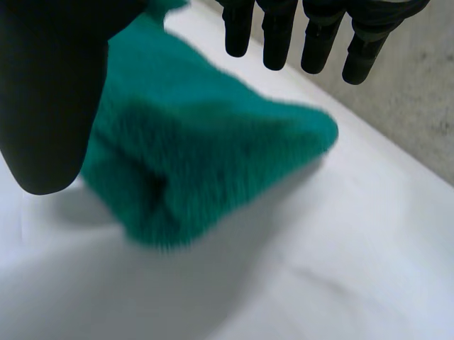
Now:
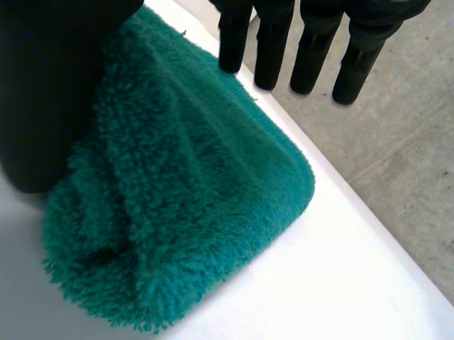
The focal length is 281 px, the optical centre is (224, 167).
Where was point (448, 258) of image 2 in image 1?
[439, 141]
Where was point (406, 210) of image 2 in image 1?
[391, 105]
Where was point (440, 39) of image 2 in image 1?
out of view
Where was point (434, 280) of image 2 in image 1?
[428, 165]
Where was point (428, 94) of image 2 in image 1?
out of view
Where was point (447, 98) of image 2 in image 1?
out of view
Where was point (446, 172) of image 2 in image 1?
[424, 54]
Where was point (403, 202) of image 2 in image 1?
[387, 98]
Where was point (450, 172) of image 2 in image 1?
[428, 53]
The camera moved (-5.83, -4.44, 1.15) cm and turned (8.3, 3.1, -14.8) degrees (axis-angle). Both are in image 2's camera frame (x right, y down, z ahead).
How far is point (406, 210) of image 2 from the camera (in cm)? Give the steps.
Match in image 1: (391, 105)
Lens distortion: small
With the camera's turn undone = (391, 105) rotated by (-8.3, -3.1, 14.8) degrees = (374, 188)
Parallax in x = 374 - 406 = -32 px
Pixels from centre = 374 - 224 = 150 px
Depth = (focal length · move right - pixels from centre · move ahead) / parallax = (281 · (-5.83) - 150 · 1.15) / (-32) = (-1638.23 - 172.5) / (-32) = -1810.73 / (-32) = 56.6 cm
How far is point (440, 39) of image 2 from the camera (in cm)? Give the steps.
Match in image 1: out of view, so can't triangulate
Depth by eye ≈ 56.2 cm
